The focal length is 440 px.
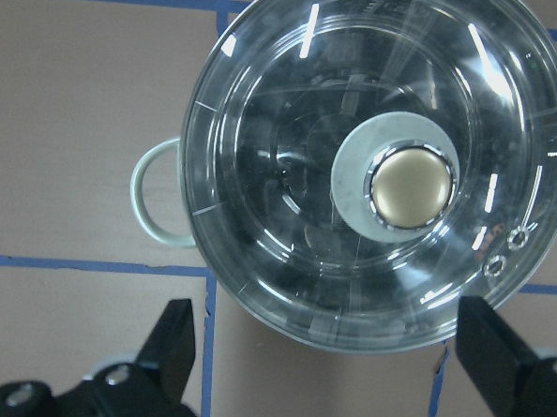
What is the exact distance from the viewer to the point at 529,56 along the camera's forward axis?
25.1 cm

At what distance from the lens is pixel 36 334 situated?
1.416ft

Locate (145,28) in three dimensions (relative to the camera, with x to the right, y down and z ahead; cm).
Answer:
(-11.1, -15.0, 36.8)

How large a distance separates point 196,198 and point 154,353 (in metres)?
0.165

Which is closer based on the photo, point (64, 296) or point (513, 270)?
point (513, 270)

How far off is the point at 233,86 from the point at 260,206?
10.0 cm

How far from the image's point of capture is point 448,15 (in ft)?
0.854

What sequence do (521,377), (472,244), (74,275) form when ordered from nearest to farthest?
1. (521,377)
2. (472,244)
3. (74,275)

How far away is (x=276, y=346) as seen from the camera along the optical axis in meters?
0.438

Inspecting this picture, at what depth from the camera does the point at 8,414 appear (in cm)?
8.9

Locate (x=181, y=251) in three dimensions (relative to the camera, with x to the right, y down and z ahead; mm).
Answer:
(-91, 40, 414)

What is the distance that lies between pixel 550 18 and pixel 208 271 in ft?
1.241

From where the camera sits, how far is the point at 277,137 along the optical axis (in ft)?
1.101

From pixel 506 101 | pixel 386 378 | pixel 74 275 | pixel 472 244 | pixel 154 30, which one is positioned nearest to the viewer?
pixel 506 101

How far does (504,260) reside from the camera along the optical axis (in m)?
0.283

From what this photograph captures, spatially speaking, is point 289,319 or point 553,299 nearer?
point 289,319

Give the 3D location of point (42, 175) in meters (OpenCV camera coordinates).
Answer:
(-0.209, -0.029, 0.395)

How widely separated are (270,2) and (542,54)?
0.159 metres

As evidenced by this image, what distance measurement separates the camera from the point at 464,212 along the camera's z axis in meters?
0.311

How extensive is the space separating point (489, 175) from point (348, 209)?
132 millimetres

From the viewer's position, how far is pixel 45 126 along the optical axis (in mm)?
386

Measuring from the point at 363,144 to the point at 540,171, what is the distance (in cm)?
13.3

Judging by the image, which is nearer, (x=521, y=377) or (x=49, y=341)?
(x=521, y=377)
